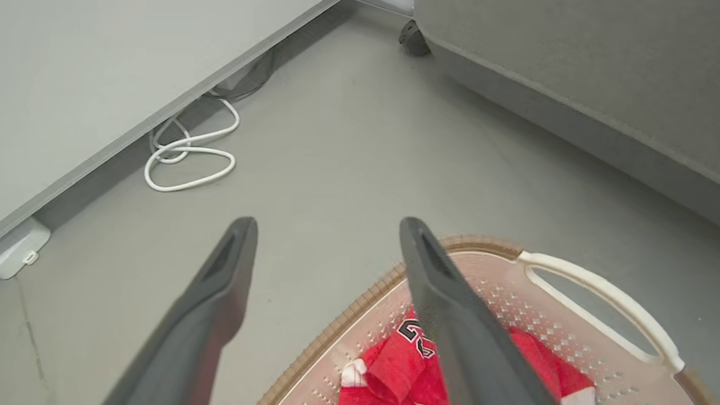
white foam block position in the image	Not in this picture
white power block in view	YES
